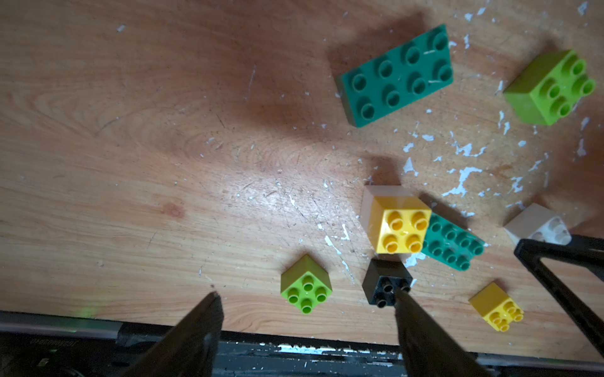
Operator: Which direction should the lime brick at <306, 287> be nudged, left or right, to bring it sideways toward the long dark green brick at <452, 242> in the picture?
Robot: right
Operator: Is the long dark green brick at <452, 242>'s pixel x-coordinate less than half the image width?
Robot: no
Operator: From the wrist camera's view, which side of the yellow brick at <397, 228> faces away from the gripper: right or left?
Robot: right
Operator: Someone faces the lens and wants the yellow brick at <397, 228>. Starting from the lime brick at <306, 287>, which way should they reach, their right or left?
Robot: left
